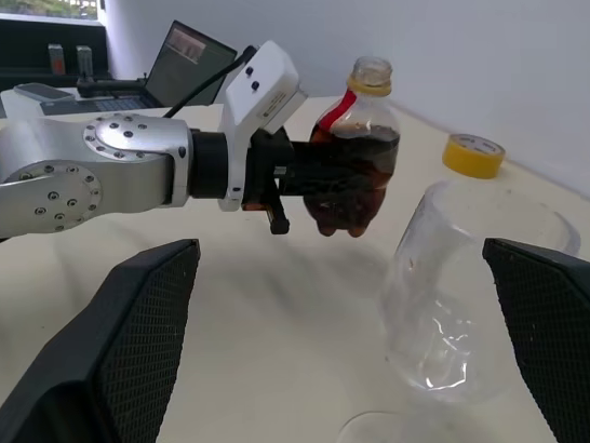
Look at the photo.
How far apart are the point at (361, 197) and the point at (30, 305) in real space, point to point? A rough figure will do.
=> The point at (361, 197) and the point at (30, 305) sit about 25 cm from each other.
what is distance of the point at (137, 417) to the camera
A rough figure will do.
=> Relative to the camera, the point at (137, 417) sits at a depth of 7 cm.
Work out how far the point at (576, 407) is from the camera's viewpoint. A rough figure will do.
=> Relative to the camera, the point at (576, 407) sits at a depth of 7 cm.
